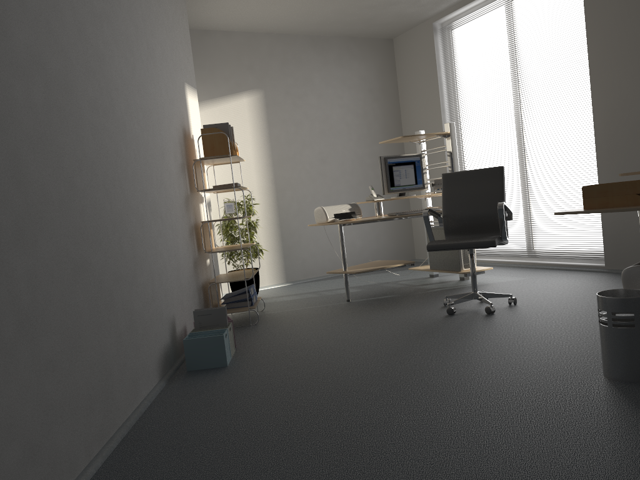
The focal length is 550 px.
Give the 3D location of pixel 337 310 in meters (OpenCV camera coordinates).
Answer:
(0.15, 0.60, 4.68)

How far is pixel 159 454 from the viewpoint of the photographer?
7.16 feet

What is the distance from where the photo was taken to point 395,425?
2.20m

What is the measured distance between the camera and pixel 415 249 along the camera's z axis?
7528mm

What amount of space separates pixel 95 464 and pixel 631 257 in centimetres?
456

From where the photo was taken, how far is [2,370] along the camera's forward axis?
1.61m

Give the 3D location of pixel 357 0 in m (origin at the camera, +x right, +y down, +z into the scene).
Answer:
(0.40, -2.51, 5.81)

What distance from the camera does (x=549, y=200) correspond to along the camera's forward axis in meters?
5.74

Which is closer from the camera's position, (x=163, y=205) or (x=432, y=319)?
(x=163, y=205)

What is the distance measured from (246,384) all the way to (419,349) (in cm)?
103

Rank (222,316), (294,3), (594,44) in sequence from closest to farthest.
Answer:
1. (222,316)
2. (594,44)
3. (294,3)

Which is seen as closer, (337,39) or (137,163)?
(137,163)

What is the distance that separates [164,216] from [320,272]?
3.46 meters

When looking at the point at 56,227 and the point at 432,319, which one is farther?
the point at 432,319

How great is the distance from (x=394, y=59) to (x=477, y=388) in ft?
19.0

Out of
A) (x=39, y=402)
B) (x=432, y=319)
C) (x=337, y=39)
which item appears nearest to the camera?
(x=39, y=402)

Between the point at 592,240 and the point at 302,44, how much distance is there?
3.97 meters

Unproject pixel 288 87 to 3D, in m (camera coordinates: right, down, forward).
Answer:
(-0.38, -1.84, 6.66)

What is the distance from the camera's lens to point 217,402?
2.72 metres

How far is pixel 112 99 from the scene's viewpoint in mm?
2852

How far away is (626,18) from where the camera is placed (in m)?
4.62

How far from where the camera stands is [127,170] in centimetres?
296

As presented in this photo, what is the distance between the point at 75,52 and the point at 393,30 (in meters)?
5.31
